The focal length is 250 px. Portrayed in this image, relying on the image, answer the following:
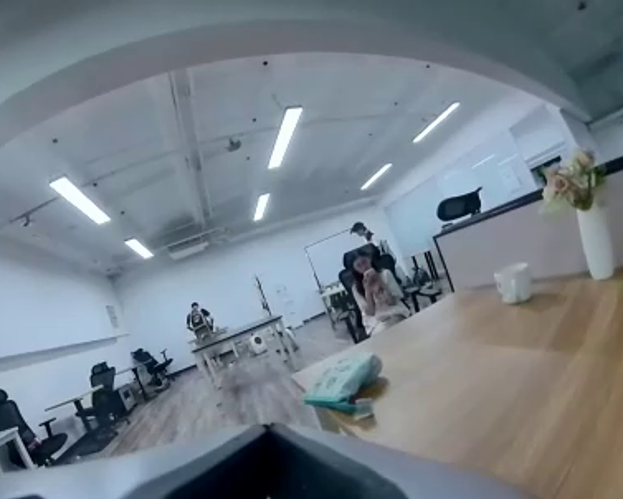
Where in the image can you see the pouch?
(341, 380)

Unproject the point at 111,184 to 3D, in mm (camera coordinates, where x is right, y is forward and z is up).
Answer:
(-2877, 2988, 1105)

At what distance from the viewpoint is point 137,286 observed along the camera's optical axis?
510.1cm

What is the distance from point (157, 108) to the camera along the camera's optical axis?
241.2 centimetres

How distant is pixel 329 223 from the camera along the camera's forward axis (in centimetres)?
650.9

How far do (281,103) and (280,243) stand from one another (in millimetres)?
3246

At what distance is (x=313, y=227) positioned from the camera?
6.380 m

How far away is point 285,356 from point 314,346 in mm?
525

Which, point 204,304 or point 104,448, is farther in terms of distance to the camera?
point 204,304

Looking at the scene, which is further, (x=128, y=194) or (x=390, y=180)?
(x=390, y=180)

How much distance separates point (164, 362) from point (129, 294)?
1.924m

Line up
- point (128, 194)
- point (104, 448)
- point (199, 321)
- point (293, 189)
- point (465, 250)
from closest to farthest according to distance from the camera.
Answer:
point (465, 250) < point (104, 448) < point (128, 194) < point (199, 321) < point (293, 189)

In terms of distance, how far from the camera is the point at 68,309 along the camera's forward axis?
298.1 cm

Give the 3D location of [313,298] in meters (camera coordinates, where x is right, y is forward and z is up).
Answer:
(0.054, 5.978, -1.174)

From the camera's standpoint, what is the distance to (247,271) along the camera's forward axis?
5779mm

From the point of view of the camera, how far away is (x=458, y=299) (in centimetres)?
85.5

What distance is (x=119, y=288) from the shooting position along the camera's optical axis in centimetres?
497.3

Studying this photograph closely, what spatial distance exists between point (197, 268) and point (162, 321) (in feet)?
5.111
